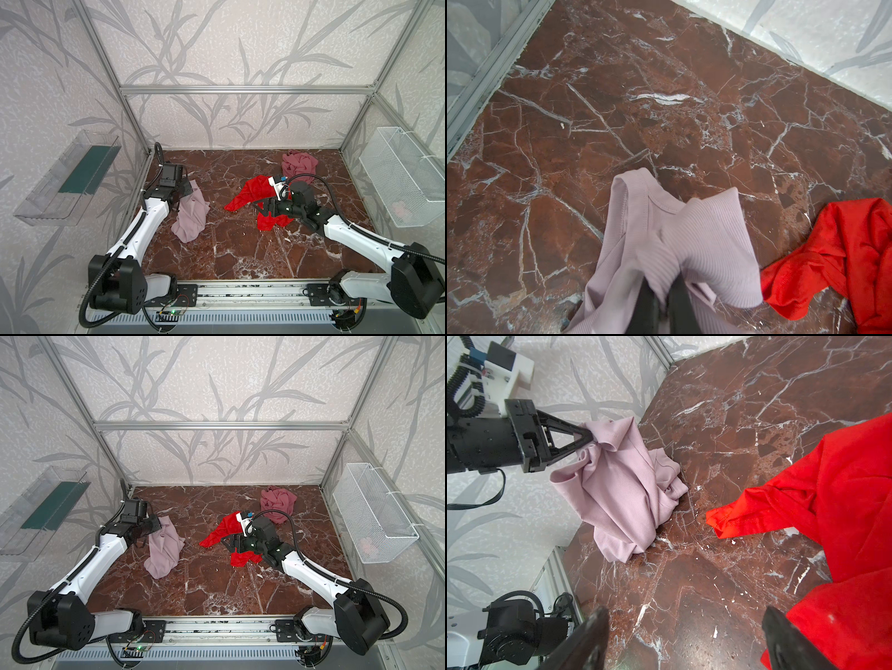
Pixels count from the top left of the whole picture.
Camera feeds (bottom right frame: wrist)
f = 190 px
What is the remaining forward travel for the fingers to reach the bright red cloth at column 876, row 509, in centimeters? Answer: About 10.0 centimeters.
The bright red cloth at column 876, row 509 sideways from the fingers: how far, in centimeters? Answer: Right: 18.9 centimeters.
